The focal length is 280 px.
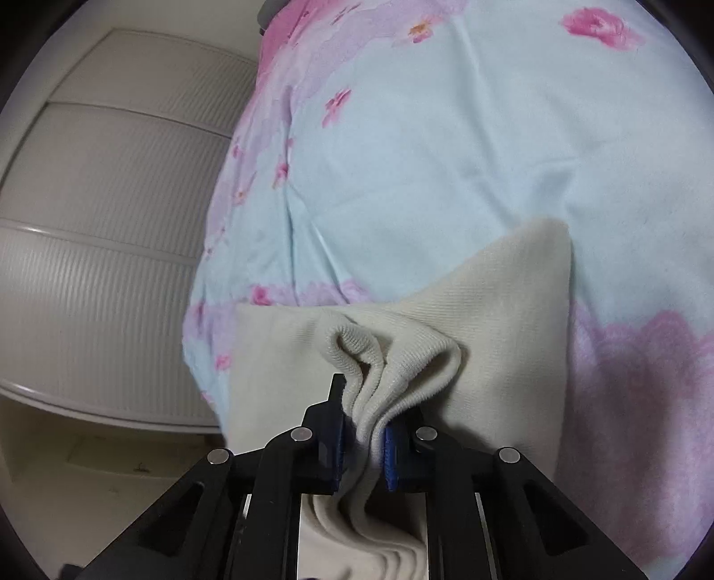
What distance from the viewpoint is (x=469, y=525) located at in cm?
4.4

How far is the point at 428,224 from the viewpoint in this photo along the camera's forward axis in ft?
0.509

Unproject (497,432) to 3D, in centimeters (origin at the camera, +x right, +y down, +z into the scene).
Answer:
(5.0, 4.5, 8.3)

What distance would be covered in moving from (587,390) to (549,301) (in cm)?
4.5

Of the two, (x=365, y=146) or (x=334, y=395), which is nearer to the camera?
(x=334, y=395)

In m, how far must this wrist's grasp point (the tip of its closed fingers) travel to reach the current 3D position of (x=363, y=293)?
0.084

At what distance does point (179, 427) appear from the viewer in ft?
3.840

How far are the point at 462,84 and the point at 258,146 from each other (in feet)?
1.604

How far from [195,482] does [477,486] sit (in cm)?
8.1

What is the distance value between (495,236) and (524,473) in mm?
108

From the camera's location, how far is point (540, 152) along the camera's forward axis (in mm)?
99

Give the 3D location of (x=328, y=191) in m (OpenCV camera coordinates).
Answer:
(-0.029, -0.108, 0.238)

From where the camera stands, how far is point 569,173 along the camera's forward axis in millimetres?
88

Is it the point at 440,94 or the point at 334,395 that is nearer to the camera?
the point at 334,395

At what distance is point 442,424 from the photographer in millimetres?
94

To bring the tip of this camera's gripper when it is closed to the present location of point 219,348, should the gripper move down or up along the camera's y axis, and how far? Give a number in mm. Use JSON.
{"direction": "down", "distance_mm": 47}

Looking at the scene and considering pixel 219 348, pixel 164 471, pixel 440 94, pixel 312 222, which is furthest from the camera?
pixel 164 471

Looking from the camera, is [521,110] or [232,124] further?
[232,124]

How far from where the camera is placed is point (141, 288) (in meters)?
1.123

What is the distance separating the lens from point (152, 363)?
1.134 m

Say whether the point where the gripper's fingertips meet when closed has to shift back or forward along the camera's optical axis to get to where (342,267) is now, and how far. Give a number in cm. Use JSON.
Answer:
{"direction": "forward", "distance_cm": 9.2}

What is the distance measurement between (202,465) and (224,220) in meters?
0.727

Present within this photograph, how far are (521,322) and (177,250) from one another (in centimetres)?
163.9

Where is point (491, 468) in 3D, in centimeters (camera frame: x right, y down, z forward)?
(3.9, 4.8, 6.6)

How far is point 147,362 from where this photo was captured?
43.78 inches

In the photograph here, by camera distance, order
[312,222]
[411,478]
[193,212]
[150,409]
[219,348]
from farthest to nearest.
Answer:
1. [193,212]
2. [150,409]
3. [219,348]
4. [312,222]
5. [411,478]

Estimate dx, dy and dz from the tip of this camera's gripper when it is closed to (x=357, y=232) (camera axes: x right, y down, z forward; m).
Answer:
(-0.003, -0.094, 0.076)
